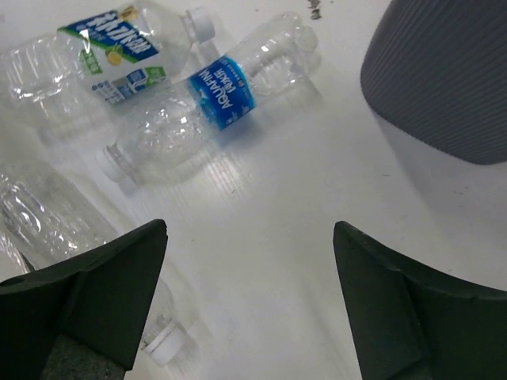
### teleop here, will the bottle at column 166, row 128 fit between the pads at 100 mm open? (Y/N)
Y.

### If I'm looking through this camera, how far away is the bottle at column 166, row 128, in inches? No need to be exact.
Approximately 11 in.

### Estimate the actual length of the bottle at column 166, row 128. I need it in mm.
Approximately 222 mm.

